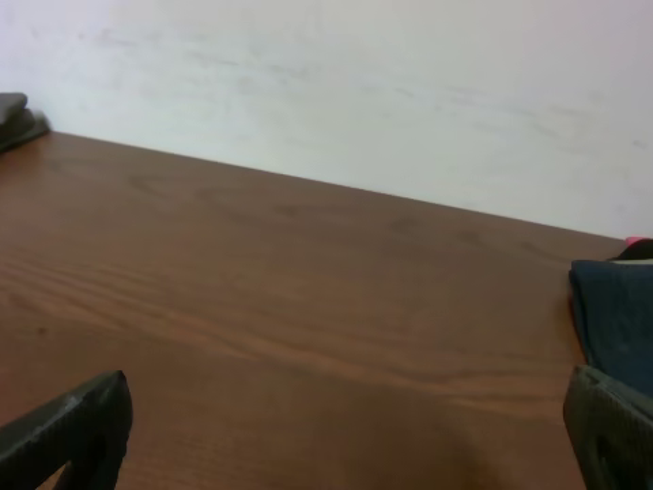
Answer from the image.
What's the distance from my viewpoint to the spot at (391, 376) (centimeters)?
~32.5 centimeters.
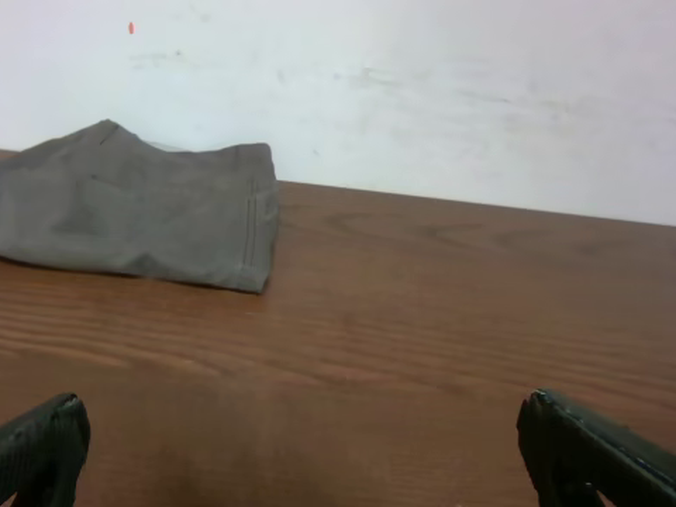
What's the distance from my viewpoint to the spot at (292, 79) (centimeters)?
~54.2 centimeters.
